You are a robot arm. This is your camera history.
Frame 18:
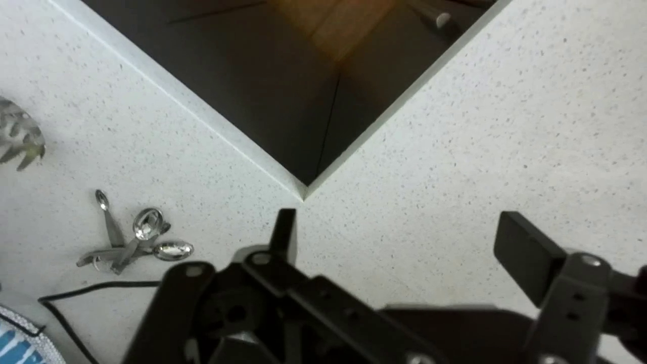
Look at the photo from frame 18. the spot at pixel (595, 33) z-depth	308mm
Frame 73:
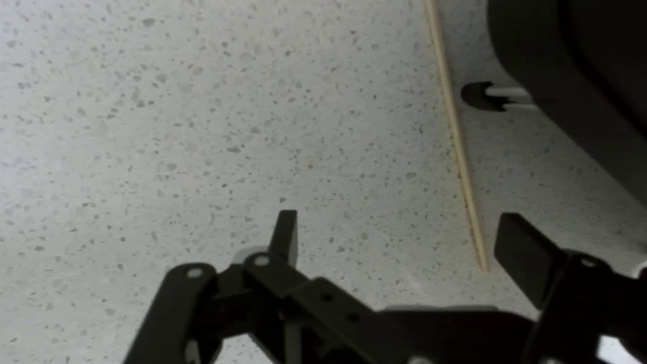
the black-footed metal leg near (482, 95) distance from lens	178mm
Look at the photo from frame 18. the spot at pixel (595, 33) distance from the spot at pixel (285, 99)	455mm
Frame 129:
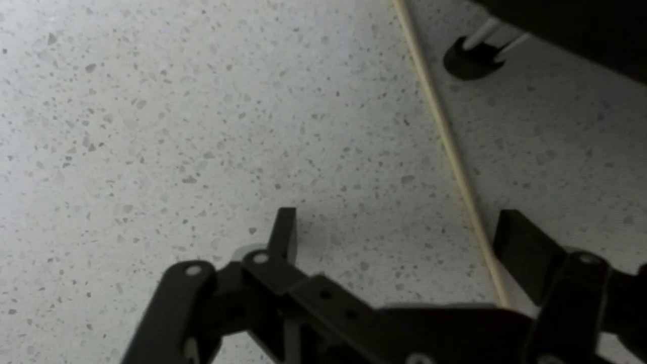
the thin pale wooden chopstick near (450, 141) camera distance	160mm
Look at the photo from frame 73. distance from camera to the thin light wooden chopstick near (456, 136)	200mm
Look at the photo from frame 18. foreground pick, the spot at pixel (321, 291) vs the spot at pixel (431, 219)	The spot at pixel (321, 291)
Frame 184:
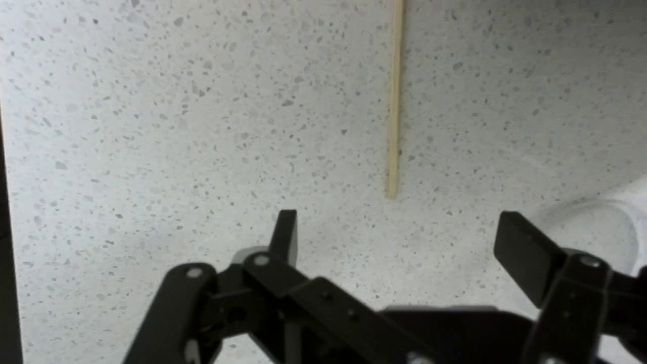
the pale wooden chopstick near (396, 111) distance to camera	209mm
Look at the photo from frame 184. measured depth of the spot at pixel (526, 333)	86mm
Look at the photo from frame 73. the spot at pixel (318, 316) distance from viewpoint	84mm
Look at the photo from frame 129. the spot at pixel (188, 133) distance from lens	162mm
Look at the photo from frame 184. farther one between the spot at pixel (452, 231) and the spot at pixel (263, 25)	The spot at pixel (452, 231)
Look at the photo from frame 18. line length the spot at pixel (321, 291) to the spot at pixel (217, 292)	34mm
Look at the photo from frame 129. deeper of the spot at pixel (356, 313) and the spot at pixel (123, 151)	The spot at pixel (123, 151)
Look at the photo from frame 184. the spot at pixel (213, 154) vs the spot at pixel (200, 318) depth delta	116mm
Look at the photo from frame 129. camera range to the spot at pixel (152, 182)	162mm
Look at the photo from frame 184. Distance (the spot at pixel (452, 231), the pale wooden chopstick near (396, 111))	93mm
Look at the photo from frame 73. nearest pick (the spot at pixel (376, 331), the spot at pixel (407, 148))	The spot at pixel (376, 331)
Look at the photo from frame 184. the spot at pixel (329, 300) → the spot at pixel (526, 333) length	46mm
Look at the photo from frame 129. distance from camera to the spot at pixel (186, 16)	160mm
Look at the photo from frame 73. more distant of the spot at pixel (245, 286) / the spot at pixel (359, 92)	The spot at pixel (359, 92)
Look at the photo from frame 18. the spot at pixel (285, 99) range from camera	653mm
